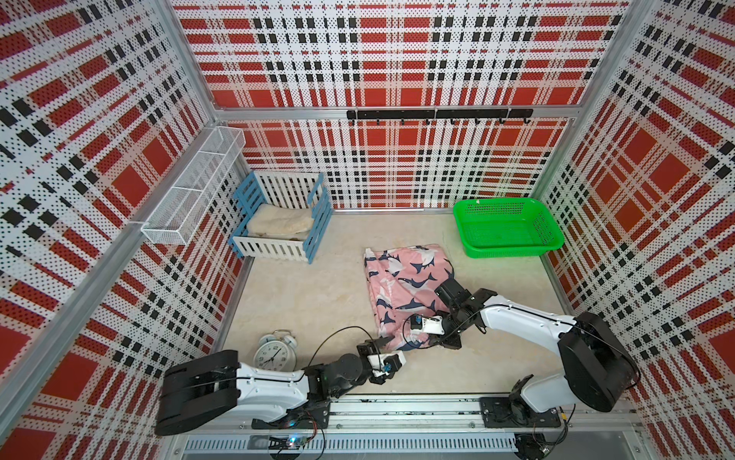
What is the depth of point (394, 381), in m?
0.81
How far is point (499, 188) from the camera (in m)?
1.20
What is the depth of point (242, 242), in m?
1.04
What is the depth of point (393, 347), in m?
0.81
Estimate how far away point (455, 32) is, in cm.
75.9
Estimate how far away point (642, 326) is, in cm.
73.1
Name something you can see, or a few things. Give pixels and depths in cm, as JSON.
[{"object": "green plastic basket", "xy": [503, 227], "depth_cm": 119.5}, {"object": "blue and white slatted crate", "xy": [281, 213], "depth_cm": 117.5}, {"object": "white wire mesh shelf", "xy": [176, 215], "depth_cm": 70.5}, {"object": "beige folded towel", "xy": [267, 219], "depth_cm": 114.0}]
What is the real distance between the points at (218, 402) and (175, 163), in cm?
64.2
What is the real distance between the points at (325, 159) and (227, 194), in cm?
38.1
